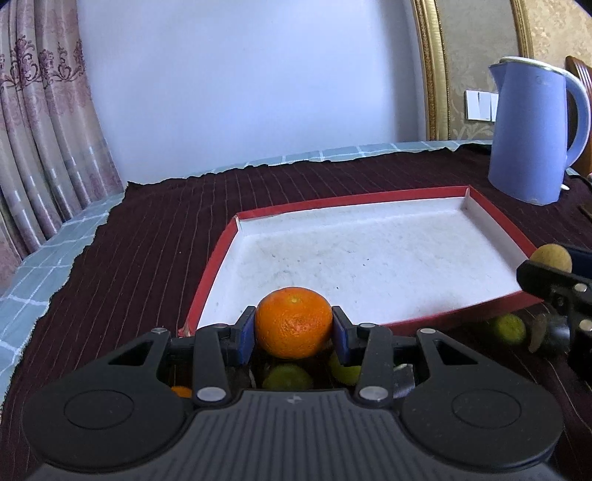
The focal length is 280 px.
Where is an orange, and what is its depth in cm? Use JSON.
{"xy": [292, 318], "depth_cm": 12.7}
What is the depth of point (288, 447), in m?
0.044
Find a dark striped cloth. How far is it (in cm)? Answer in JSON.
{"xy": [134, 281], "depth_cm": 31.6}
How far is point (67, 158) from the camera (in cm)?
76.6
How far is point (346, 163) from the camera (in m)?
0.530
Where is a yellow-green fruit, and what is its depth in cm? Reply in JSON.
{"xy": [348, 376], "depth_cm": 16.3}
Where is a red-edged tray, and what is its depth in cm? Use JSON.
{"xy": [406, 261], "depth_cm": 26.6}
